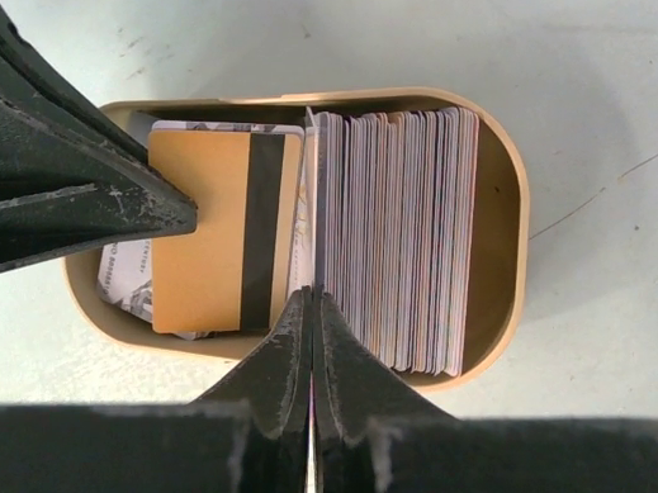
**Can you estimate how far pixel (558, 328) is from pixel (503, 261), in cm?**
In the real scene, pixel (503, 261) and pixel (558, 328) are separated by 5.3 centimeters, point to point.

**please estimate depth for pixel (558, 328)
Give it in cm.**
From the viewpoint of this photo, pixel (558, 328) is 21.0 centimeters away.

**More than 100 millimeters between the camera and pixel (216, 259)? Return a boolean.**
true

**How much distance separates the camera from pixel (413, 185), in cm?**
From the lens, pixel (413, 185) is about 17.6 centimeters away.

